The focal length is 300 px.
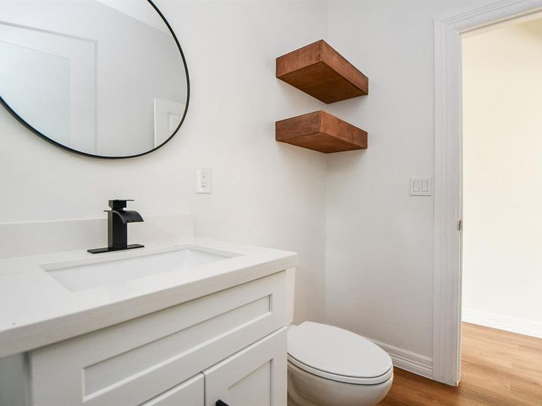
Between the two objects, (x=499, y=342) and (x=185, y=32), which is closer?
(x=185, y=32)

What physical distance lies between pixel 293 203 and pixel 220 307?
118 cm

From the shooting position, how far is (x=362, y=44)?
1.93 m

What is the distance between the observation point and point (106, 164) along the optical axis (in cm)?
101

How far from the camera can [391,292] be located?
182 centimetres

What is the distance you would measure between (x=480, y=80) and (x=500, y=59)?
20 cm

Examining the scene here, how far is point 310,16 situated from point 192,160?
1334mm

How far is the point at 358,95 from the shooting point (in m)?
1.90

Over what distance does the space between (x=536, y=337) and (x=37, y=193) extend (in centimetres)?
318

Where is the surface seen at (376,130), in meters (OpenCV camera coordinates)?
(0.66, -0.46, 1.86)

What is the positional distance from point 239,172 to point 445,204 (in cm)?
112

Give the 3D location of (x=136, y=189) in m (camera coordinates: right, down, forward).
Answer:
(-0.48, -0.05, 1.08)

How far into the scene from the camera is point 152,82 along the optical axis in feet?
3.66

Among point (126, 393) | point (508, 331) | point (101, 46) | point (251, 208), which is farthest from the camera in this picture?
point (508, 331)

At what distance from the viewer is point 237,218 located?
1.45 m

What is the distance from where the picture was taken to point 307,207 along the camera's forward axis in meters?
1.90

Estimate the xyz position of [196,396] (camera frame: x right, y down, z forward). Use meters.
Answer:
(-0.15, 0.38, 0.60)

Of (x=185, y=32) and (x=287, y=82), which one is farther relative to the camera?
(x=287, y=82)

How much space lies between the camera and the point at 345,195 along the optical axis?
200 cm

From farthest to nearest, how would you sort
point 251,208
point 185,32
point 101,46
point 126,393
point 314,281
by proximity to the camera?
point 314,281 → point 251,208 → point 185,32 → point 101,46 → point 126,393

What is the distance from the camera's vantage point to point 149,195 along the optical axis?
1116 mm

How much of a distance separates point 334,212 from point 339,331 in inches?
34.1

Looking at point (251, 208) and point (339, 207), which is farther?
point (339, 207)
